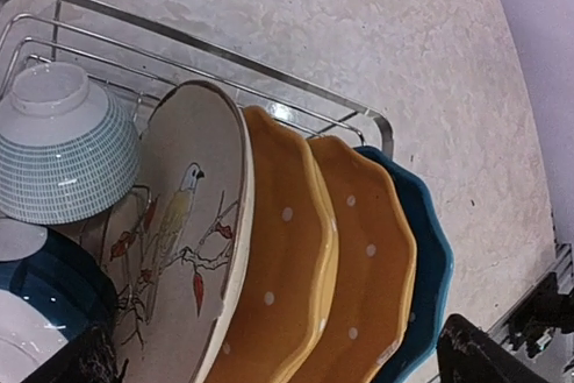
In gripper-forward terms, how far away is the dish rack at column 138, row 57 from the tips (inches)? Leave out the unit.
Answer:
11.2
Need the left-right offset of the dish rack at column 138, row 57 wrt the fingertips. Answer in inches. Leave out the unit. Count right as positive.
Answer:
-4.6
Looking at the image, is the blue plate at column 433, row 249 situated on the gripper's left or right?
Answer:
right
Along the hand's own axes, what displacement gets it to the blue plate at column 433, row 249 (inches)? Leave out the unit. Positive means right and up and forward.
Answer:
3.8, -2.7, 4.3
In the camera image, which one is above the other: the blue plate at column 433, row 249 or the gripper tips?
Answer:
the blue plate at column 433, row 249
